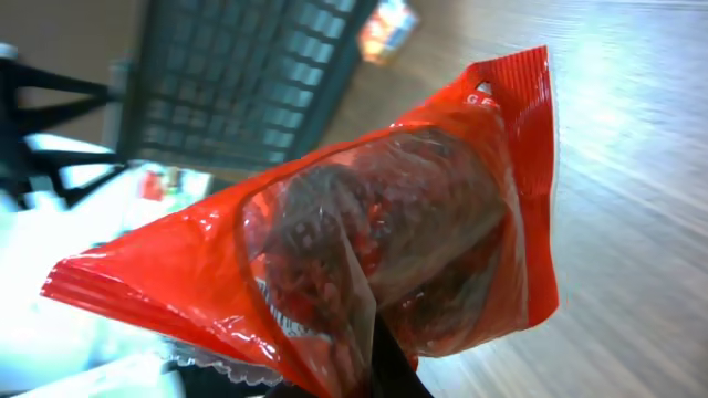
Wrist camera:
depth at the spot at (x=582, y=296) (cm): 22.0
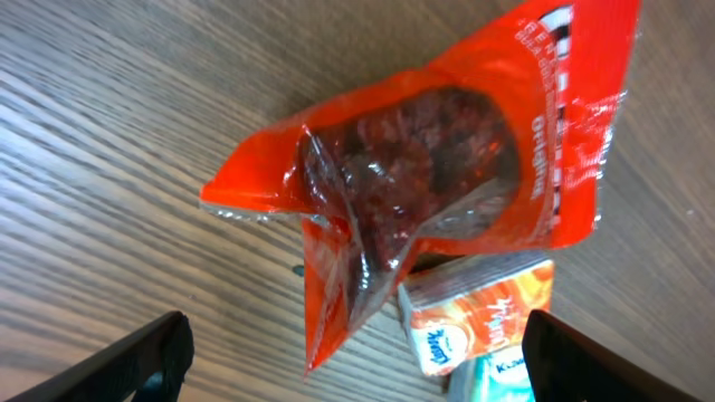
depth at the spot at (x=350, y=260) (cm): 11.0
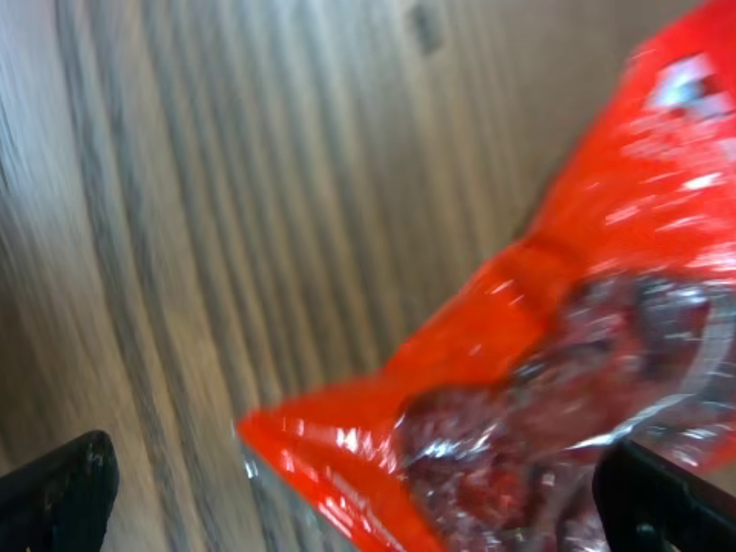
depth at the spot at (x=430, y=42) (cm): 13.5
